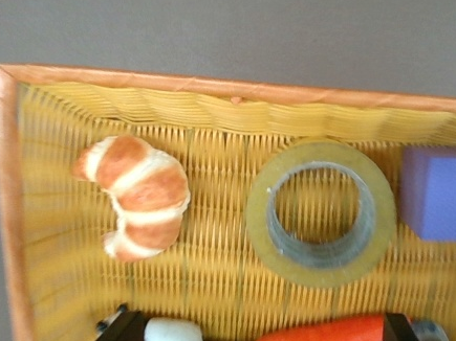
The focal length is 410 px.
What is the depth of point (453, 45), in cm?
33.1
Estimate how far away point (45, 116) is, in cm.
29.9
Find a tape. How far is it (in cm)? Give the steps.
Location: (334, 263)
Opposite edges: (255, 181), (387, 247)
Size in pixels = sqrt((387 - 255)**2 + (247 - 181)**2) = 148 px
Real size ~ 11.1 cm
Depth = focal length * real size / size in pixels = 410 * 11.1 / 148 = 30.8 cm
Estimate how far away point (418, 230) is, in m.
0.295
